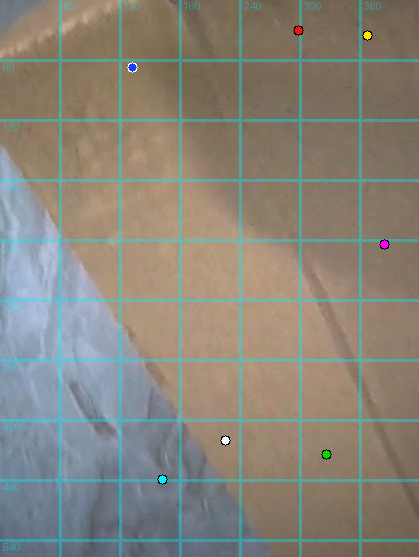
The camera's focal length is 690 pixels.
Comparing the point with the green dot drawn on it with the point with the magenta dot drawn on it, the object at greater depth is the point with the green dot drawn on it.
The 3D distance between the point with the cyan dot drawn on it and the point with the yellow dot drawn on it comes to 6.2in.
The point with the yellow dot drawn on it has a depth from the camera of 3.7in.
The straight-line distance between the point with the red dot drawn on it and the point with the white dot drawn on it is 3.6in.
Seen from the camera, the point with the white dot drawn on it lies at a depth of 6.0in.
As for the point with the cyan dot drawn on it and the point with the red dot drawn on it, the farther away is the point with the cyan dot drawn on it.
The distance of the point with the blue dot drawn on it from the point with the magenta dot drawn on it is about 2.0in.
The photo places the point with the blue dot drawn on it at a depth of 3.9in.
